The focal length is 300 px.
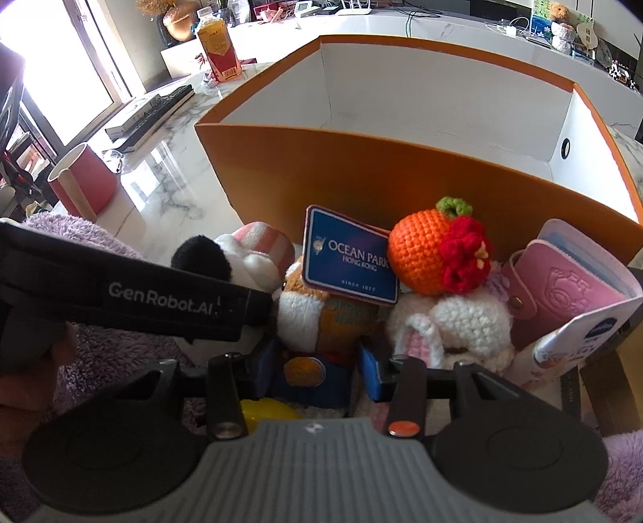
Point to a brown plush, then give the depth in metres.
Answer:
(321, 317), 0.130 metres

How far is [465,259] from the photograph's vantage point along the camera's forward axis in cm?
12.7

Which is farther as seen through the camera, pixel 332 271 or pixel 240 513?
pixel 332 271

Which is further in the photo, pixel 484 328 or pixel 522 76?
pixel 522 76

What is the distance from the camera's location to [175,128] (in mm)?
454

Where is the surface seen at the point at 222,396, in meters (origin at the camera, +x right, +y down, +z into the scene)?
(-0.024, 0.032, 0.068)

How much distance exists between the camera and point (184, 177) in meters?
0.36

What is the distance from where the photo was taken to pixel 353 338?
13.3 centimetres

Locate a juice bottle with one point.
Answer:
[219, 48]

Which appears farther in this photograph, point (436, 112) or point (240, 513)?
point (436, 112)

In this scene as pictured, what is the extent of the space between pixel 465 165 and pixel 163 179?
1.266ft

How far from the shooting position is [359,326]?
0.14 metres

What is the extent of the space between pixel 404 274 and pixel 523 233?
81 millimetres

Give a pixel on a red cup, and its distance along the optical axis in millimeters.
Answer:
[84, 185], 334 millimeters

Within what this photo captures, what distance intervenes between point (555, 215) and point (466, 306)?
7.6 cm

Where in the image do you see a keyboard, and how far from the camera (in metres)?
(152, 112), 0.463 metres

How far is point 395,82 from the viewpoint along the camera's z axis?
0.30m

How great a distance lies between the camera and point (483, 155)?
293 mm

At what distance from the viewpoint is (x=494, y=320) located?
4.75 inches

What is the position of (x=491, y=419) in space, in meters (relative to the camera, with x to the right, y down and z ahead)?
(0.040, 0.034, 0.053)

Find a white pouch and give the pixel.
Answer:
(582, 342)

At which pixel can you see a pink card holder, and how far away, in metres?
(563, 290), 0.110 metres

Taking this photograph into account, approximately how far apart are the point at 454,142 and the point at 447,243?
0.26 metres
